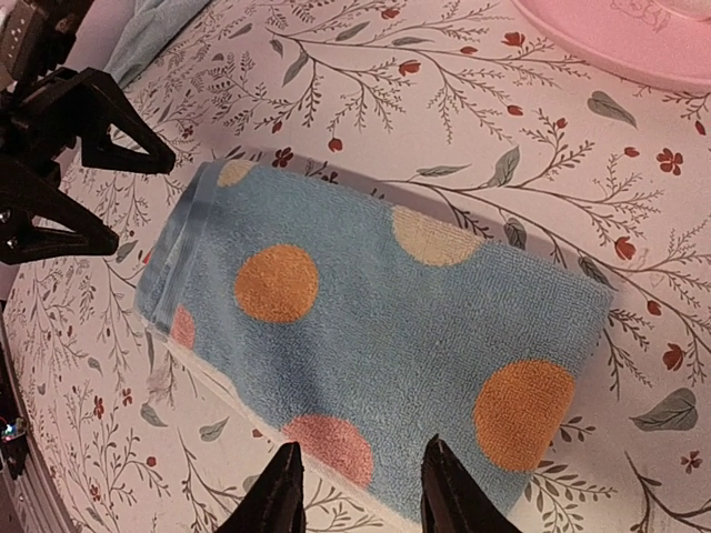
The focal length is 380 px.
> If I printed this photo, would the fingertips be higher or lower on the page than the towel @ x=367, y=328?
Lower
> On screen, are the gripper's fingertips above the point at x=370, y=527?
Yes
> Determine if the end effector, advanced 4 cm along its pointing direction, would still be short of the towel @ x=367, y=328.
Yes
